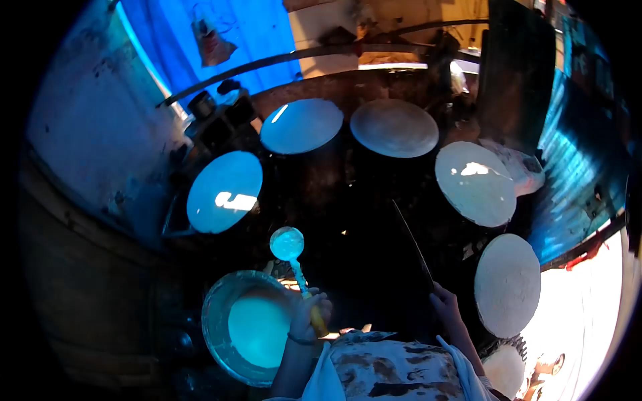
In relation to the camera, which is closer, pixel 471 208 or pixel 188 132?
pixel 471 208

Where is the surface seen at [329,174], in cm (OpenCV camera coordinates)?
(0.0, -15.6, 98.5)

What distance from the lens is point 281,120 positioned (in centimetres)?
87.6

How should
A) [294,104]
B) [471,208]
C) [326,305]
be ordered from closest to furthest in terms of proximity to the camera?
[326,305] → [471,208] → [294,104]

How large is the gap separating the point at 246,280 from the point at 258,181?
407 millimetres

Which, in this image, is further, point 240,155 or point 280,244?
point 240,155

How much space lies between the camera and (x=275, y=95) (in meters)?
1.082

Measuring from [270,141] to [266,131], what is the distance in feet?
0.286

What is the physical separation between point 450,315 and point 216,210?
0.810 metres

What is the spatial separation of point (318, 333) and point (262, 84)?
1.274m

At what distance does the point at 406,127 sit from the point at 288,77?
0.736 meters

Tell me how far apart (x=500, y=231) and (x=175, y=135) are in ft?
6.256

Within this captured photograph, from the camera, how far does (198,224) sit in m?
0.678

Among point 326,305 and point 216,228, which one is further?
point 216,228

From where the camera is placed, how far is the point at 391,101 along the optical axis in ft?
2.781

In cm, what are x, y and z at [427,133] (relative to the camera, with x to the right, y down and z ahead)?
(40.1, -30.1, 73.4)

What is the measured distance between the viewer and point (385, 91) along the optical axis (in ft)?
3.325

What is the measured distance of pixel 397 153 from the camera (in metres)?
0.699

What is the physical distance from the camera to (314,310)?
0.390m

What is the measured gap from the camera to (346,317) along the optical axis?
1224 millimetres

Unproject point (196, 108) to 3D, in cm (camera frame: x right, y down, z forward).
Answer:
(-67.2, -50.2, 78.6)

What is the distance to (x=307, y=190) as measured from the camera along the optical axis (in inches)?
40.11

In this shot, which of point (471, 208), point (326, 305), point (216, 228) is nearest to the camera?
point (326, 305)
